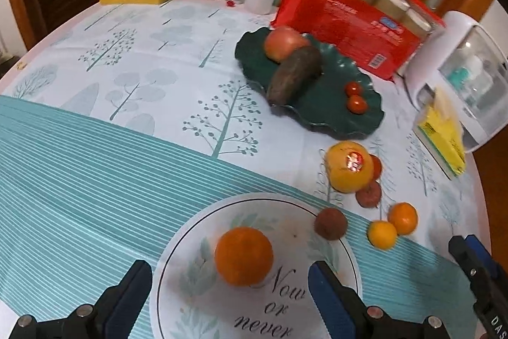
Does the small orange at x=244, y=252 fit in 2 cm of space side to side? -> No.
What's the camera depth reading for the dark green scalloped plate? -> 28.2 cm.
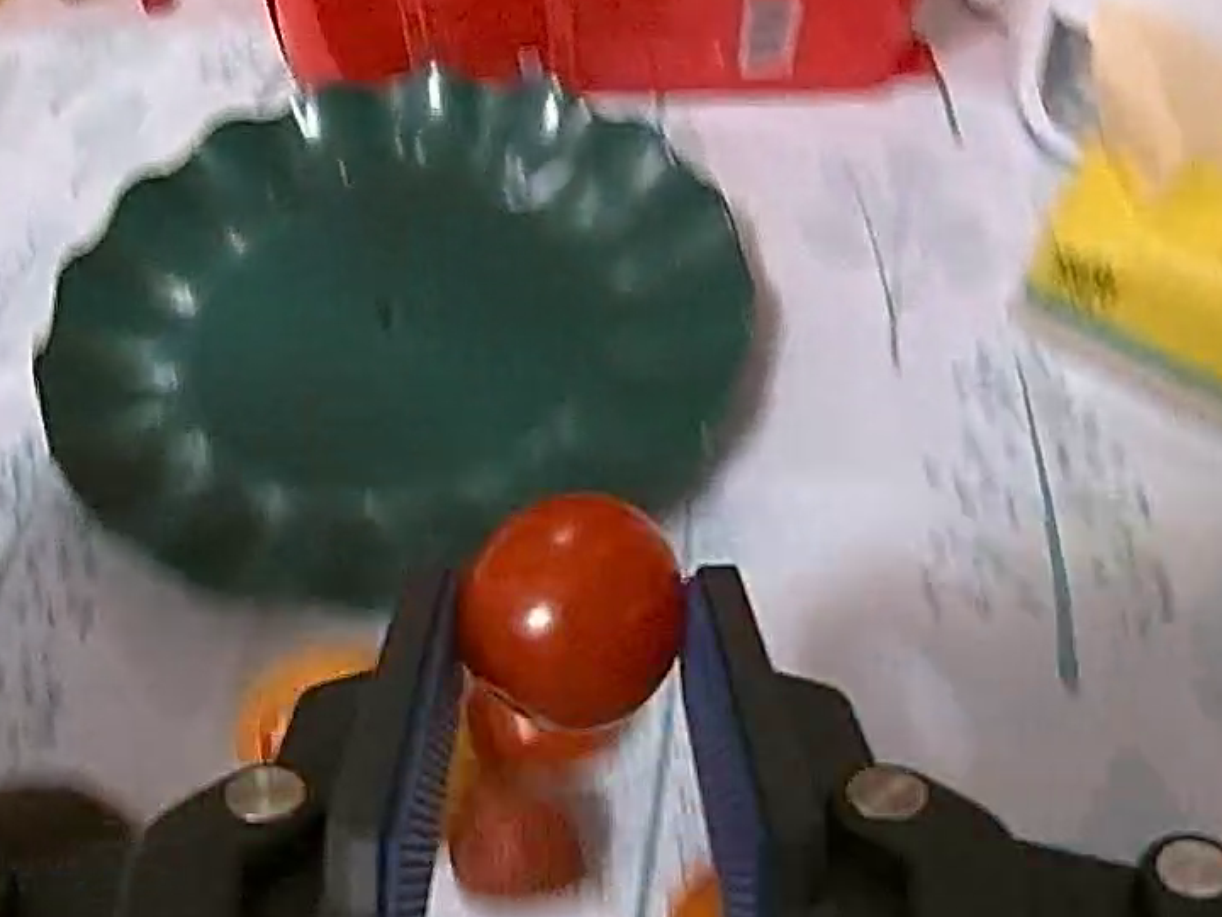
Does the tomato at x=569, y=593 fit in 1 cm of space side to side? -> No.
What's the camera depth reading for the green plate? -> 36.0 cm.
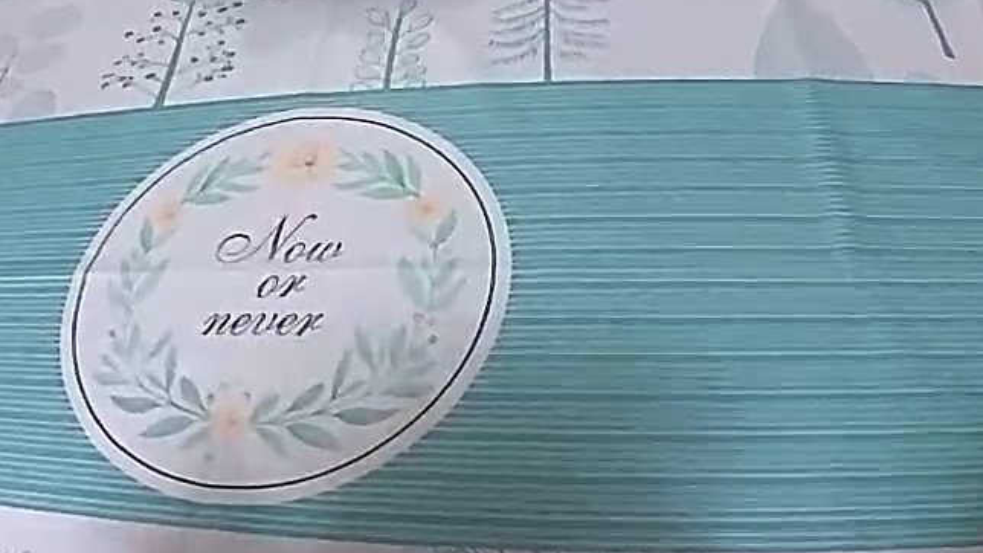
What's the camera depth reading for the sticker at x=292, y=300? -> 39.6 cm.
